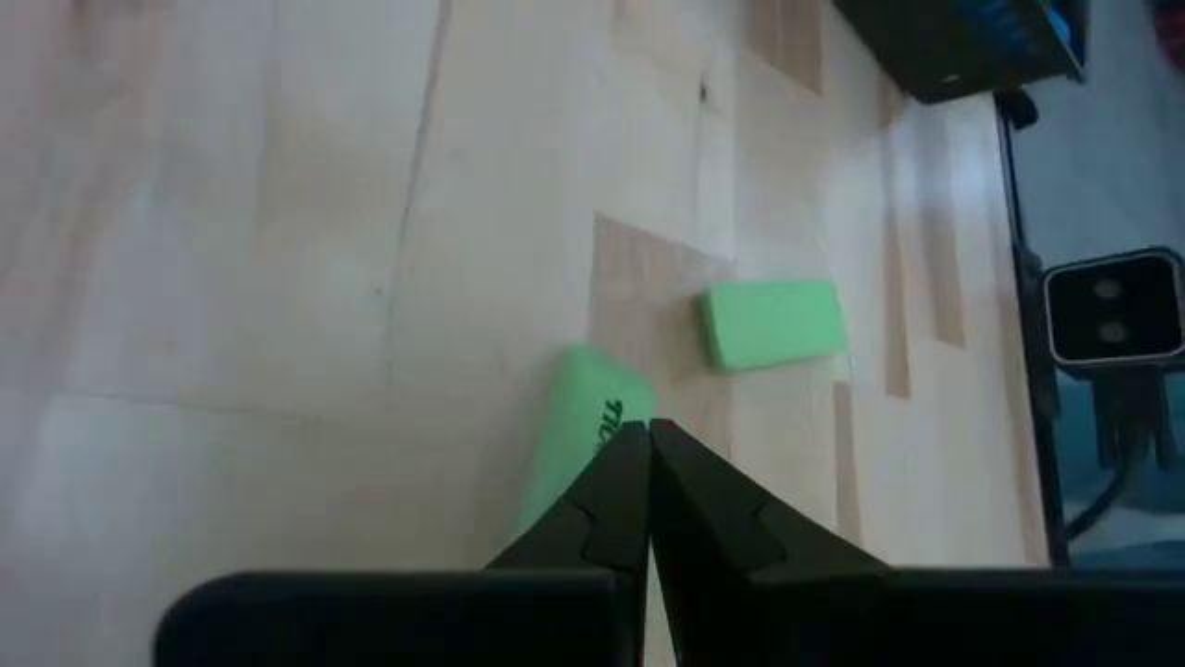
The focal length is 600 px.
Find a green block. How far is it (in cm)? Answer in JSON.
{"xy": [774, 321], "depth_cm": 15.8}
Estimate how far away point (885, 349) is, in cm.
20.7
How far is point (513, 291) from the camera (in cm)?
12.8
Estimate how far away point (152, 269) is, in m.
0.092
